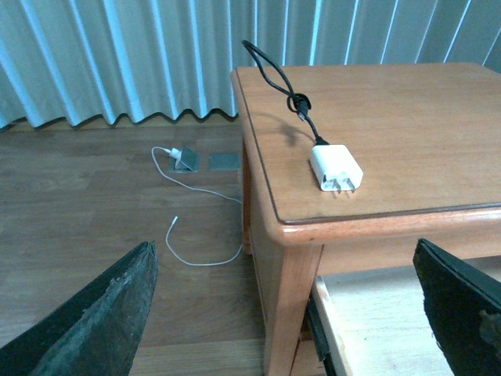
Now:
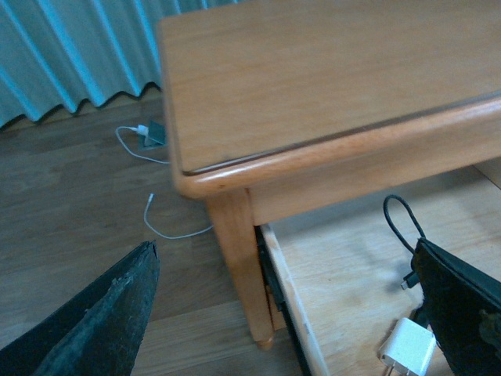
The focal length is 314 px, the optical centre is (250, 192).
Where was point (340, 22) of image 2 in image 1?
[404, 103]
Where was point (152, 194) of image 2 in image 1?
[176, 217]
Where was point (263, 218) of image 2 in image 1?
[326, 270]
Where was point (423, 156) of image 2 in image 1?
[479, 240]
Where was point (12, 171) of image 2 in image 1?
[44, 169]
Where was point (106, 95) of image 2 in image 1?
[145, 114]
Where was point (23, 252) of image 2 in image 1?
[41, 250]
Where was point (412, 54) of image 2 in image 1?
[474, 147]
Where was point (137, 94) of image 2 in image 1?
[174, 118]
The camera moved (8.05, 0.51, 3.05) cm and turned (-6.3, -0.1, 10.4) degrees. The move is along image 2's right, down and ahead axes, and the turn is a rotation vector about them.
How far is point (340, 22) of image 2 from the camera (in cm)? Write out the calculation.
In image 1: (404, 103)
Lens distortion: small
Corrected for the turn = (404, 103) rotated by (6.3, 0.1, -10.4) degrees = (389, 36)
Shift in x = 389 - 340 = 49 px
Pixels from centre = 389 - 250 = 139 px
Depth = (focal length × move right - pixels from centre × move ahead) / shift = (314 × 8.05 - 139 × 3.05) / 49 = (2527.7 - 423.95) / 49 = 2103.75 / 49 = 42.9 cm
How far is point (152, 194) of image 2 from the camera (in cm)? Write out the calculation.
In image 1: (176, 217)
Lens distortion: small
Corrected for the turn = (176, 217) rotated by (6.3, 0.1, -10.4) degrees = (180, 195)
Shift in x = 180 - 152 = 28 px
Pixels from centre = 180 - 250 = -70 px
Depth = (focal length × move right - pixels from centre × move ahead) / shift = (314 × 8.05 - (-70) × 3.05) / 28 = (2527.7 - (-213.5)) / 28 = 2741.2 / 28 = 97.9 cm
